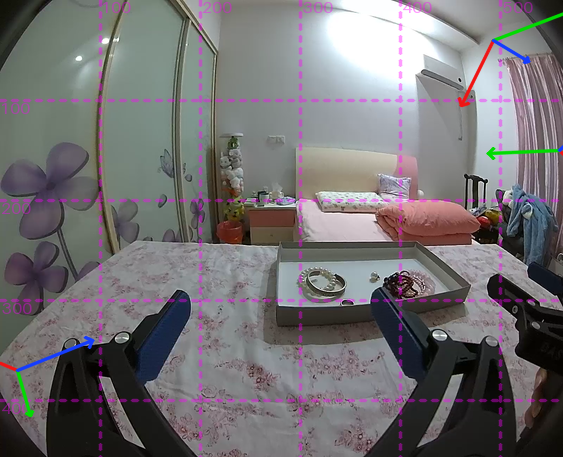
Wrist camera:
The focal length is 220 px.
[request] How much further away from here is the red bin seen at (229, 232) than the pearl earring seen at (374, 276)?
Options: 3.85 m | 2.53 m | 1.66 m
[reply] 1.66 m
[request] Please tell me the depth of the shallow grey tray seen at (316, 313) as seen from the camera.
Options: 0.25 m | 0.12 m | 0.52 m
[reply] 0.25 m
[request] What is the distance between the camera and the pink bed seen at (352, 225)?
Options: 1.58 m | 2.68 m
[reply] 1.58 m
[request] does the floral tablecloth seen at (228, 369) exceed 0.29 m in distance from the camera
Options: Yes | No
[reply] No
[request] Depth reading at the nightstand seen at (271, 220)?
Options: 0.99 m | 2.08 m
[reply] 2.08 m
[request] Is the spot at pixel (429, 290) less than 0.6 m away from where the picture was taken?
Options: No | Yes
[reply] Yes
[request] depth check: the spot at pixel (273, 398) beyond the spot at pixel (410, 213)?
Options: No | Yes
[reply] No
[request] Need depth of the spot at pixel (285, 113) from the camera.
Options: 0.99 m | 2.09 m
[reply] 2.09 m
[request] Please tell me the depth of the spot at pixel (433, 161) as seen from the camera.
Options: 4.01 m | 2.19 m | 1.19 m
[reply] 2.19 m
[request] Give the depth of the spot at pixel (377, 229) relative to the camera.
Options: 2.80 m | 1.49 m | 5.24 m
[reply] 1.49 m
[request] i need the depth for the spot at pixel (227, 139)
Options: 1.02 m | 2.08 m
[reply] 2.08 m
